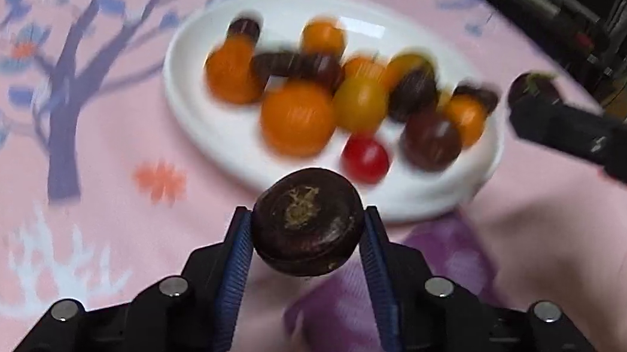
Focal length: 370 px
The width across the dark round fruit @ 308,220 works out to three centimetres.
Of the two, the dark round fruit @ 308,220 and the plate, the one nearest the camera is the dark round fruit.
